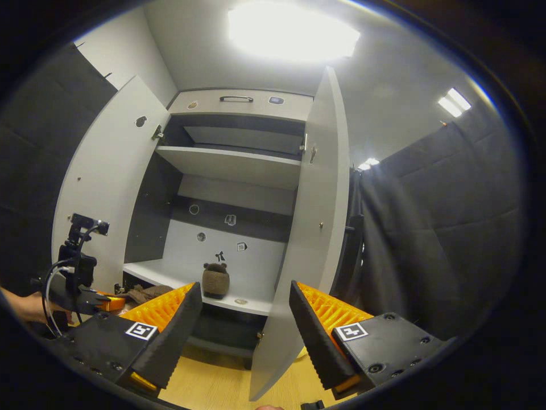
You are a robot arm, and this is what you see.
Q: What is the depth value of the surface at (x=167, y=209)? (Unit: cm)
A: Estimated at 72.6cm.
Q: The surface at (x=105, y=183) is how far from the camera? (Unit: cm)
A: 37.4cm.
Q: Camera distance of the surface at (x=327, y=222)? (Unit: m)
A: 0.205m.
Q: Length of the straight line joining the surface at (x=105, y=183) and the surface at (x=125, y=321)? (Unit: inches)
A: 21.9in
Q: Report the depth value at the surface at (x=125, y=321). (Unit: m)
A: 0.052m, roughly.
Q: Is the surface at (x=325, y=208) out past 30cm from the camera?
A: No.
